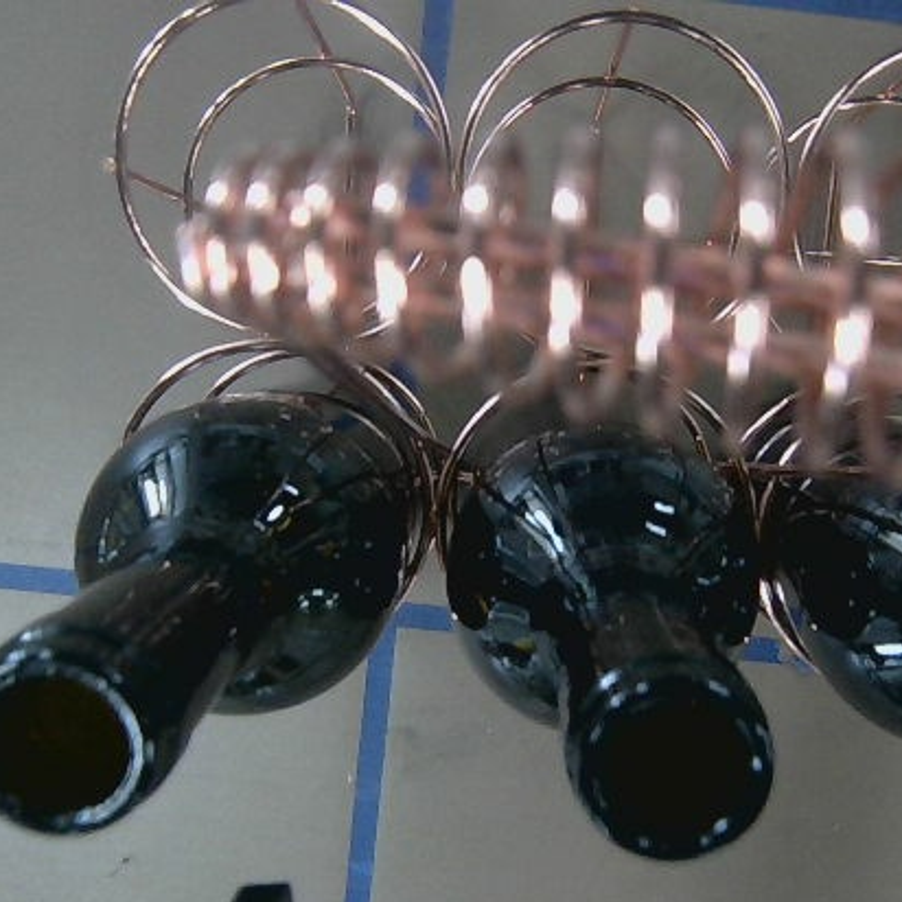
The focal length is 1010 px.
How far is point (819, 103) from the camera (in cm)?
36.6
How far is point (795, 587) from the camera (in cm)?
25.7
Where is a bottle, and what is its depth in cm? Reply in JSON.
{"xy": [250, 530], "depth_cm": 19.2}
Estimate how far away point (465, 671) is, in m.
0.392
